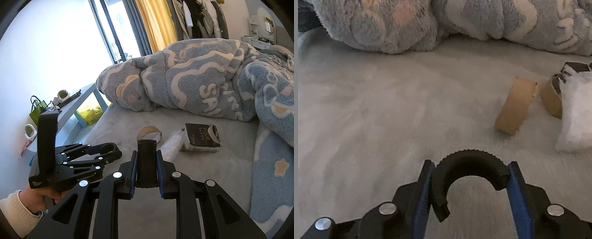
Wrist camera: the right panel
Q1. Give me the depth of the grey bed near [363, 124].
A) 16.6cm
B) 8.3cm
A1. A

Q2. Give the depth of the white plastic wrapper near [580, 113] relative to the camera.
A) 94.8cm
B) 15.1cm
C) 51.4cm
D) 27.9cm
A2. B

Q3. The point at [317, 185] is less than 5cm from camera, true?
A) No
B) Yes
A3. A

Q4. what depth is the point at [358, 80] at
A) 10.7cm
B) 37.0cm
C) 19.9cm
D) 5.8cm
A4. C

Q5. Tell me how far into the scene the point at [401, 168] sits, measured from the camera.
A) 8.2cm
B) 14.5cm
C) 25.5cm
D) 45.0cm
A5. B

Q6. If you stretched a string from the grey bed near [363, 124] straight to the white plastic wrapper near [580, 113], how long would it be?
A) 9.5cm
B) 53.0cm
C) 29.9cm
D) 16.9cm
A6. D

